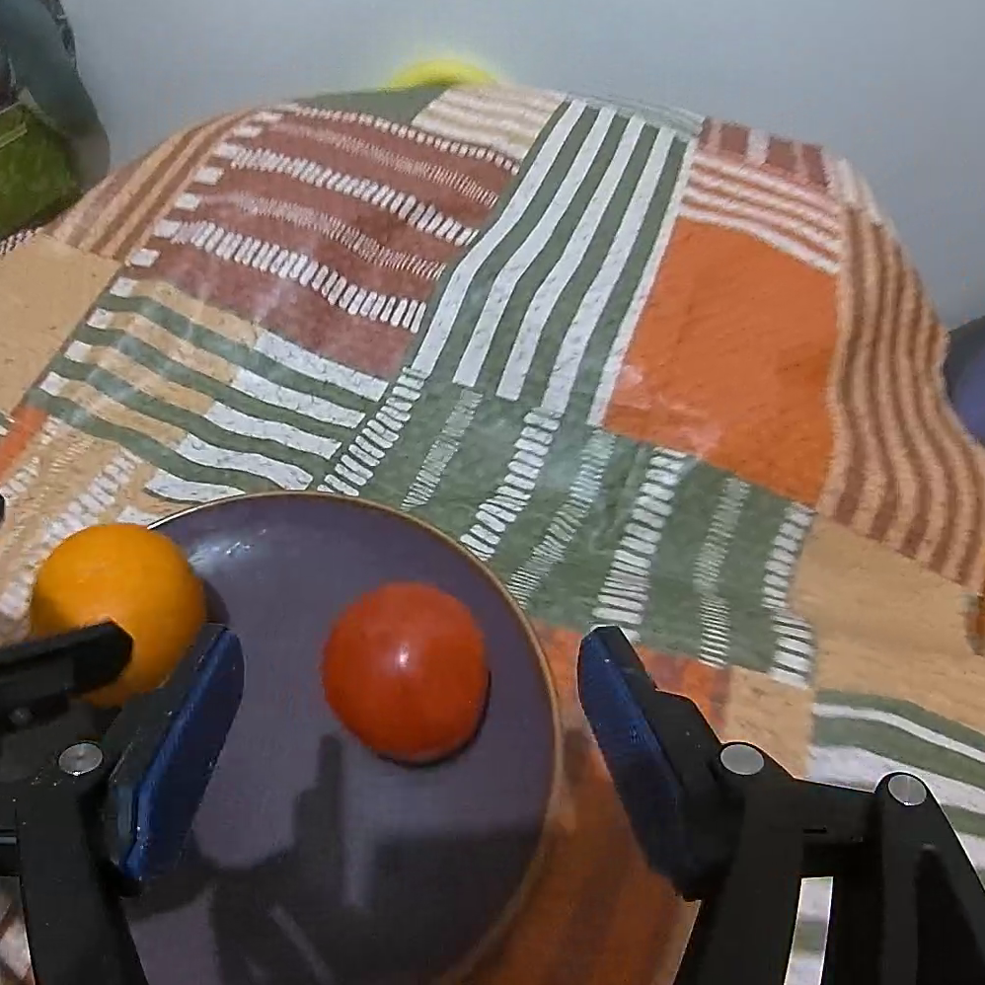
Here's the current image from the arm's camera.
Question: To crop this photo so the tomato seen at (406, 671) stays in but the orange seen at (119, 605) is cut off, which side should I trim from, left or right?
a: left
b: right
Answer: a: left

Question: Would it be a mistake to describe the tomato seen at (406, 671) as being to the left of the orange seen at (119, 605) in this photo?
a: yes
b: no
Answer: a: yes

